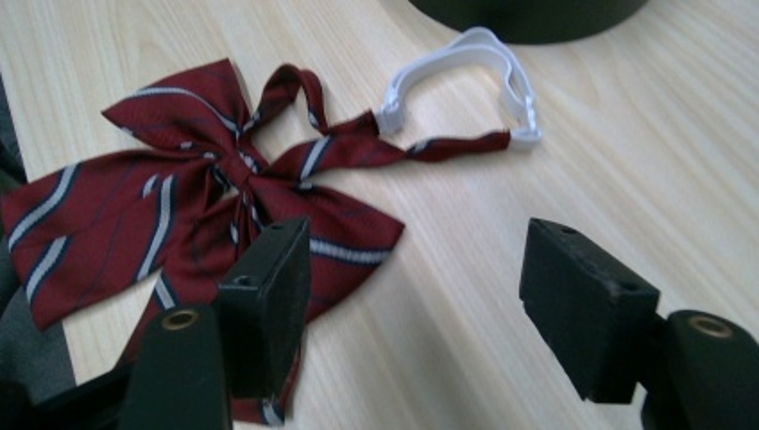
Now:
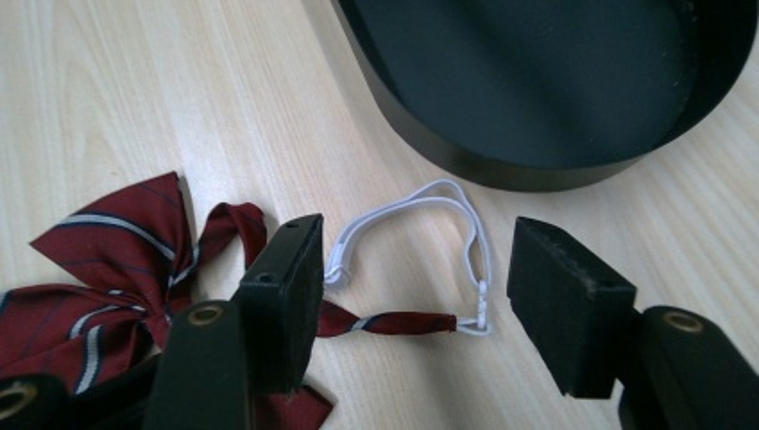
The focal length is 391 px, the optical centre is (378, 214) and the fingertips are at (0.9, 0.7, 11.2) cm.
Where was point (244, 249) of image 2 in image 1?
[304, 105]
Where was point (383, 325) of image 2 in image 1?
[439, 152]
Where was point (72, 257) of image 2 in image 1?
[142, 122]
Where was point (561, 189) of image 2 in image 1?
[573, 37]
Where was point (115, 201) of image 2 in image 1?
[176, 79]
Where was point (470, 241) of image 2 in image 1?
[507, 74]
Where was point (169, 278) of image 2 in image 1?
[235, 131]
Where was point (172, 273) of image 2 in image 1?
[238, 128]
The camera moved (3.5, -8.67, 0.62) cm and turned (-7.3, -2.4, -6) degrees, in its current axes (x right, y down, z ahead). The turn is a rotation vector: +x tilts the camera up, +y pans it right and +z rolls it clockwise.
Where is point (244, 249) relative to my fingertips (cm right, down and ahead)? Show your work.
Same point in image 1: (304, 105)
Lens distortion: small
With the camera's turn undone = (304, 105) rotated by (7.3, 2.4, 6) degrees = (333, 43)
Shift in y = 43 − 249 = -206 px
Pixels from centre = 43 − 214 = -171 px
Depth = (focal length × move down − pixels from centre × move ahead) ÷ shift = (391 × (-8.67) − (-171) × 0.62) ÷ (-206) = (-3389.97 − (-106.02)) ÷ (-206) = -3283.95 ÷ (-206) = 15.9 cm
Right of the camera = (x − centre x) × depth ÷ focal length = (244 − 378) × 15.9 ÷ 391 = -5.4 cm
Down from the camera = (y − centre y) × depth ÷ focal length = (249 − 214) × 15.9 ÷ 391 = 1.4 cm
From the fingertips = (right, down, depth) − fingertips = (-5.4, 1.4, 15.9) − (0.9, 0.7, 11.2) = (-6.3, 0.7, 4.7) cm
Between the fingers? no
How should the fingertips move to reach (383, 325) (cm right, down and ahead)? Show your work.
Same point in image 1: (439, 152)
Lens distortion: small
With the camera's turn undone = (439, 152) rotated by (7.3, 2.4, 6) degrees = (467, 107)
Shift in y = 107 − 325 = -218 px
Pixels from centre = 107 − 214 = -107 px
Depth = (focal length × move down − pixels from centre × move ahead) ÷ shift = (391 × (-8.67) − (-107) × 0.62) ÷ (-218) = (-3389.97 − (-66.34)) ÷ (-218) = -3323.63 ÷ (-218) = 15.2 cm
Right of the camera = (x − centre x) × depth ÷ focal length = (383 − 378) × 15.2 ÷ 391 = 0.2 cm
Down from the camera = (y − centre y) × depth ÷ focal length = (325 − 214) × 15.2 ÷ 391 = 4.3 cm
From the fingertips = (right, down, depth) − fingertips = (0.2, 4.3, 15.2) − (0.9, 0.7, 11.2) = (-0.7, 3.6, 4.0) cm
Between the fingers? no
